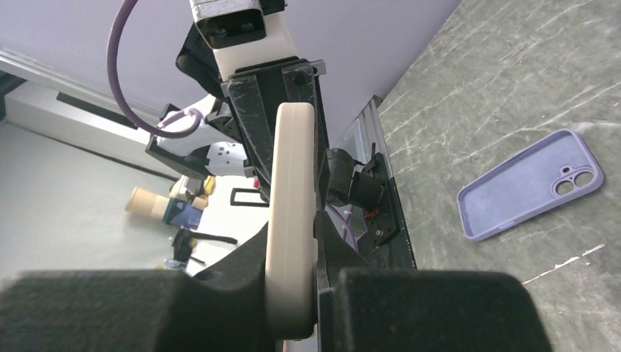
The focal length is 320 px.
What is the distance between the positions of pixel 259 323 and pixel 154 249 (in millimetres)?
3056

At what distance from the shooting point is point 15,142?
277.6 centimetres

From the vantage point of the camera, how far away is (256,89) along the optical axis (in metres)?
0.221

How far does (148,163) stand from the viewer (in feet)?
10.241

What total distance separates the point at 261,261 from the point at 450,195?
1.389 feet

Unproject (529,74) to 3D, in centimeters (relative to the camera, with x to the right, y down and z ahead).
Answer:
(27.3, -12.8, 40.3)

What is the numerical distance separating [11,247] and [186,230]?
1.193 metres

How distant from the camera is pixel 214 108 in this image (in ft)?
1.307

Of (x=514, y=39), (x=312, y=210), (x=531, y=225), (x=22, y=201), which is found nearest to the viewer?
(x=312, y=210)

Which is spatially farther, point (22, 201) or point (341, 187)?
point (22, 201)

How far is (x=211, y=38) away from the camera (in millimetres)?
214

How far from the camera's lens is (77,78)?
0.745m

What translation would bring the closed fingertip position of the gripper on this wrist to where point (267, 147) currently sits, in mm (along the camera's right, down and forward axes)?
(-30, -39, 84)

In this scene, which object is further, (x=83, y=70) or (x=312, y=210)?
(x=83, y=70)

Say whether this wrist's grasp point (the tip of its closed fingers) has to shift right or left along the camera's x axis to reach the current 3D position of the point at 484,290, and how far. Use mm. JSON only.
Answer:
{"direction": "right", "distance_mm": 23}

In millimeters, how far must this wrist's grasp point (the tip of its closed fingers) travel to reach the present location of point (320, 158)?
114

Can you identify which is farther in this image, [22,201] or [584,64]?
[22,201]

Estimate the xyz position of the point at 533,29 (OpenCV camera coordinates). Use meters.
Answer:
(0.292, -0.194, 0.422)

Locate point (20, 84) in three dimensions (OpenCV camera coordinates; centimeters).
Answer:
(-268.8, -81.6, 286.2)

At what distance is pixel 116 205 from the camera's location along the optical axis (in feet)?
9.252

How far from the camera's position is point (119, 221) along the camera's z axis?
2.750 m

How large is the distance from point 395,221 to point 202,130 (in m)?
0.335

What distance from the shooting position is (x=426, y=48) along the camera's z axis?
0.650 metres

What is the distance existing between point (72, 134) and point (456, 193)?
3.543m

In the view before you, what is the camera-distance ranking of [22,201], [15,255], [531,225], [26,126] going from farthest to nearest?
[26,126]
[22,201]
[15,255]
[531,225]

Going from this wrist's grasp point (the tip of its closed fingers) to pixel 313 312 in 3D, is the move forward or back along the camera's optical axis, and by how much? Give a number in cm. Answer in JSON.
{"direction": "back", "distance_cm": 7.1}

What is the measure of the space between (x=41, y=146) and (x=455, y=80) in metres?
3.583
